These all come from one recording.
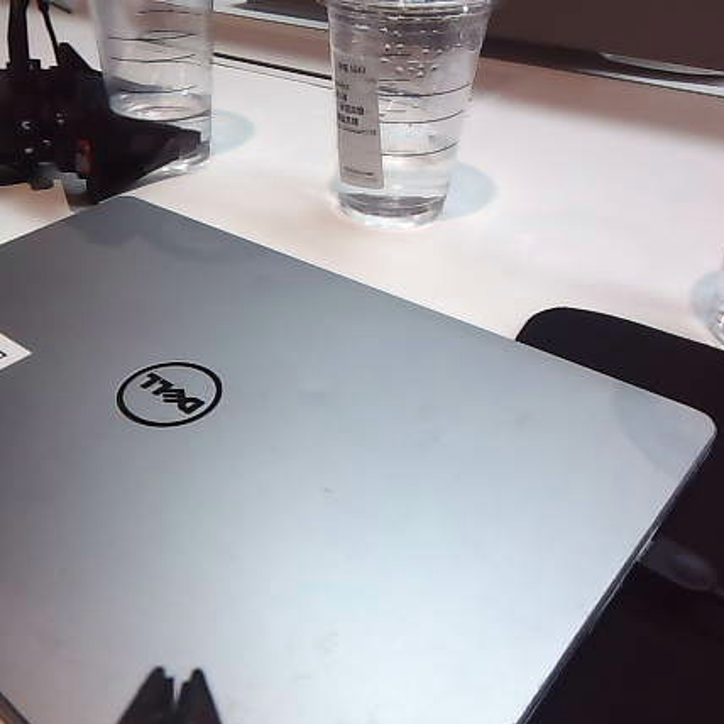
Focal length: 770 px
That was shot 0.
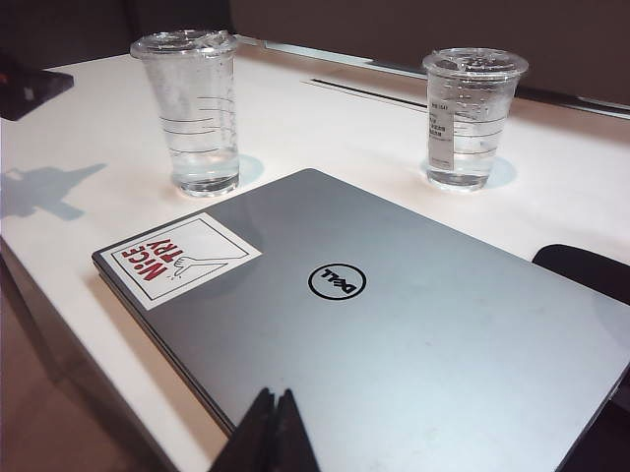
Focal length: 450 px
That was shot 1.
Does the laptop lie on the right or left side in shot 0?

Left.

